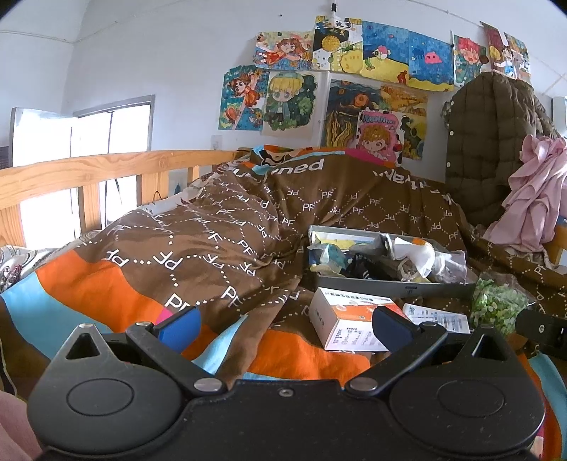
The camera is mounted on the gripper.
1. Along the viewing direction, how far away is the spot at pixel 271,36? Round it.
Around 44 in
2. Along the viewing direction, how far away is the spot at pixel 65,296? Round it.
Around 8 in
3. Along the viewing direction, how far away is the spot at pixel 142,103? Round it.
Around 53 in
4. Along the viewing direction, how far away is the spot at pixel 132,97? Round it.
Around 53 in
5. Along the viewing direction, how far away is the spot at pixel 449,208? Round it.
Around 31 in
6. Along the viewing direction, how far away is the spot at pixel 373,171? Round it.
Around 34 in
